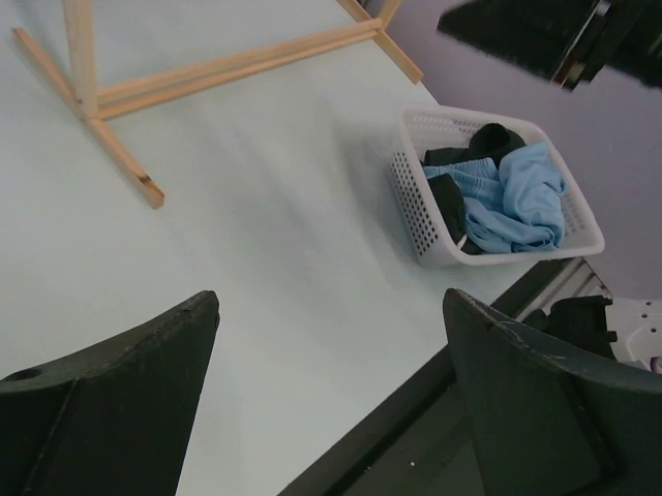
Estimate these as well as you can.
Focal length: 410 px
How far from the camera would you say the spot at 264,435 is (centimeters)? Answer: 41.0 cm
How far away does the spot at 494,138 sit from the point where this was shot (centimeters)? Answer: 65.4 cm
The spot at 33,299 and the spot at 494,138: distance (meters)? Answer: 0.653 m
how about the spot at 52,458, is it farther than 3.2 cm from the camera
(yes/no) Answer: Yes
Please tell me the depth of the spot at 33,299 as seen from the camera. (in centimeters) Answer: 38.0 cm
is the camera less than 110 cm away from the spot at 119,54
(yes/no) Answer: Yes
